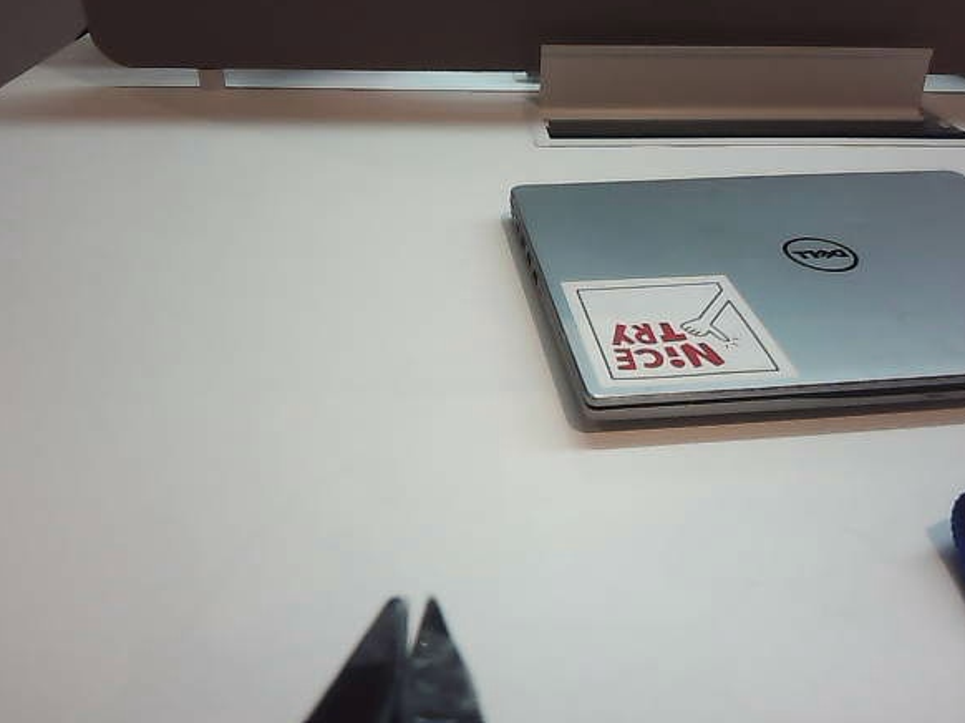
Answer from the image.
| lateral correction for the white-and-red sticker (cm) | 8.4 right |
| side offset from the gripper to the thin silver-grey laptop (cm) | 15.1 right |
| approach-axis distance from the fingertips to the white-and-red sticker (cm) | 25.1 |
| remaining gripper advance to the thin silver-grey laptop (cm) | 28.8 |
